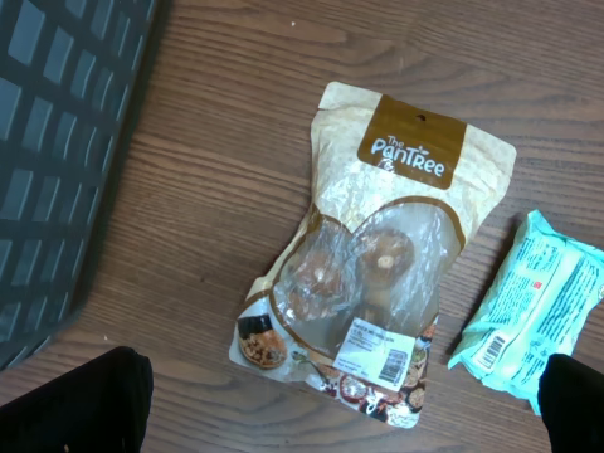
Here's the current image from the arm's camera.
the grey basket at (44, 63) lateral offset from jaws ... Left 0.141 m
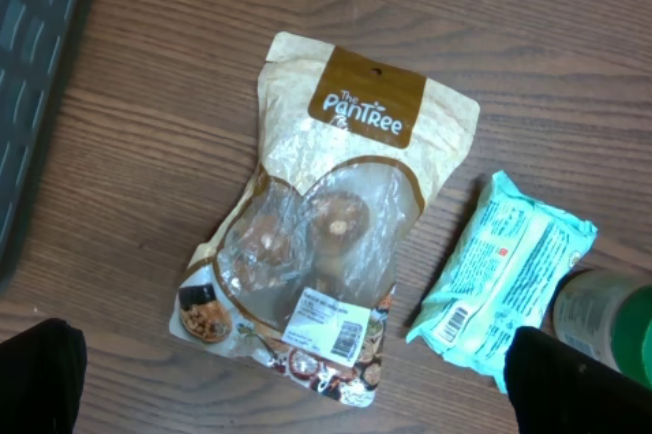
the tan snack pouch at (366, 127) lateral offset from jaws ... Right 0.049 m
